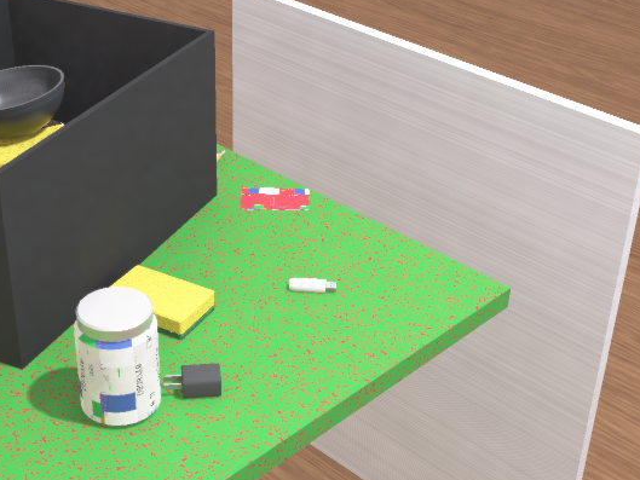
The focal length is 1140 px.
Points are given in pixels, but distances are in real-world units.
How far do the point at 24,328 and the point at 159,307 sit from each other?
14.2 cm

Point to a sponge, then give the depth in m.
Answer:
[171, 300], 1.193 m

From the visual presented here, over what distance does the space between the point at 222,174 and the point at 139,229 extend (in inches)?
9.21

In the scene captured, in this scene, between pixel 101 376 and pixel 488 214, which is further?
pixel 488 214

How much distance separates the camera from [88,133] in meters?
1.131

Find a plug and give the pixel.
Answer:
(311, 285)

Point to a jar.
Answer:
[117, 356]

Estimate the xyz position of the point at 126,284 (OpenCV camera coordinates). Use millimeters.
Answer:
(-207, 48, 1215)

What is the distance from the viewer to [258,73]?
1.829 meters

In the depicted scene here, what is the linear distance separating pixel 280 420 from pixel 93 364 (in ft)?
0.606

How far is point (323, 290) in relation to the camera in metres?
1.256

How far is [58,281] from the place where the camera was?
114.8 centimetres

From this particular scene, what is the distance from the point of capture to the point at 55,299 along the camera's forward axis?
1.150m

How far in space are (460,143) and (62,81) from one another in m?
0.608

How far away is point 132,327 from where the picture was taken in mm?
1006

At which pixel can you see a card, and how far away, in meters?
(275,198), 1.434 meters

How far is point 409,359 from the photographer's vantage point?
1.175 meters

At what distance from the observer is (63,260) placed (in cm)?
114.6

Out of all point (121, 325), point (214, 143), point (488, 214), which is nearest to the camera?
point (121, 325)

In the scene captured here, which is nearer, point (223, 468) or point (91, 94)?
point (223, 468)

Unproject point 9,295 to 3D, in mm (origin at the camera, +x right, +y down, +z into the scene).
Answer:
(-297, 53, 1082)
